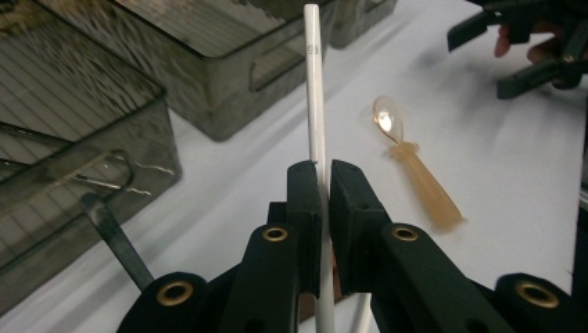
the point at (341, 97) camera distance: 11.5 inches
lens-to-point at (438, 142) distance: 10.7 inches
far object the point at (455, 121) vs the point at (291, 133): the point at (455, 121)
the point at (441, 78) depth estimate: 13.3 inches
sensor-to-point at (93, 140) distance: 5.3 inches
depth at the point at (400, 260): 2.4 inches
